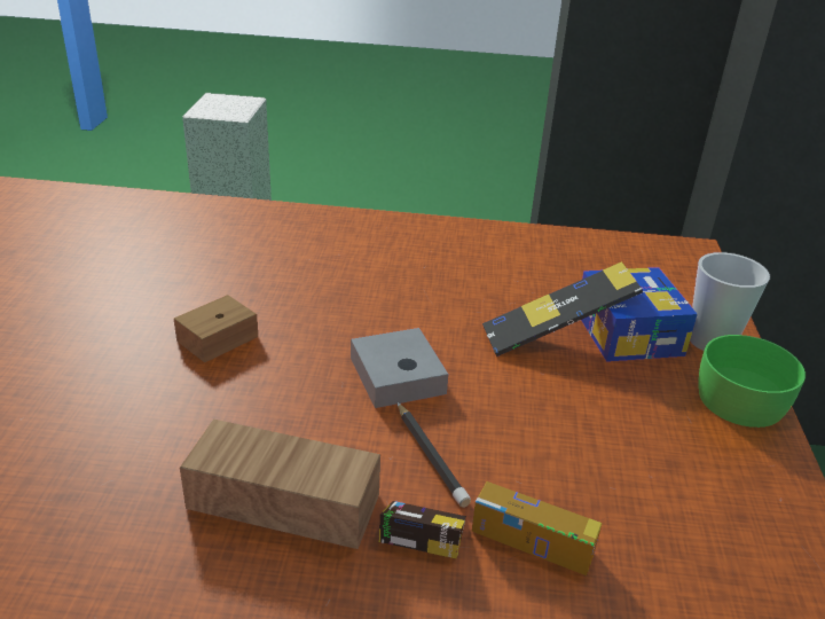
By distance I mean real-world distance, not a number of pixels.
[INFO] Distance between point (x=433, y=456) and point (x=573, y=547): 13.9 cm
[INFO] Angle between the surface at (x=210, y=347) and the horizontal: 90°
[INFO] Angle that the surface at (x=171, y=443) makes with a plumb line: 90°
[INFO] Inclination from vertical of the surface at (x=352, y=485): 90°
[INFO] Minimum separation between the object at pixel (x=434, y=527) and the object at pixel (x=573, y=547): 0.6 cm
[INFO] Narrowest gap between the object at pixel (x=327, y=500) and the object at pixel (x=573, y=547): 7.6 cm
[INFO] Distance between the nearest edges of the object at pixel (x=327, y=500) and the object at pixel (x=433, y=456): 5.1 cm
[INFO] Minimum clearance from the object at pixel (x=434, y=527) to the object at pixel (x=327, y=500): 1.2 cm
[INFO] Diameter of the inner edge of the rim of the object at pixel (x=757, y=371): 8.3 cm
